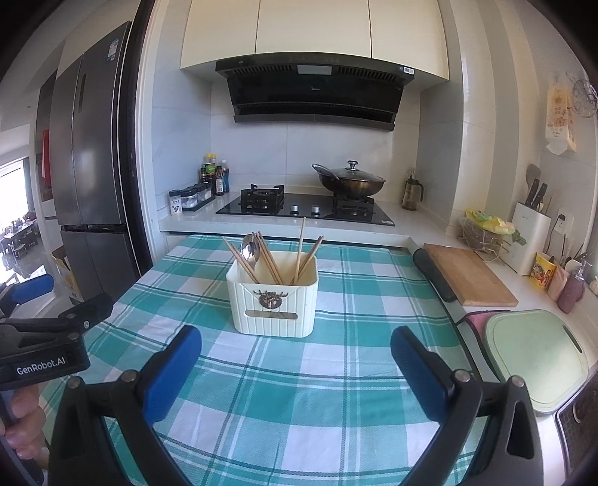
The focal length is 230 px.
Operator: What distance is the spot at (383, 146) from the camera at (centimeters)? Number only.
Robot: 115.0
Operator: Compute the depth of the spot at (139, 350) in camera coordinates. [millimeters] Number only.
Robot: 358
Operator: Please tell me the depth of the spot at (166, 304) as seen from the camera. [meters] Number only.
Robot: 0.492
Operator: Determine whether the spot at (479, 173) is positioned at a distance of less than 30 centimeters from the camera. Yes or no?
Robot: No.
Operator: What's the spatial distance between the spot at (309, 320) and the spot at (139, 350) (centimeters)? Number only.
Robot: 35.2
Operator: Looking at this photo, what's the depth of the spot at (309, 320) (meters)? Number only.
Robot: 0.418
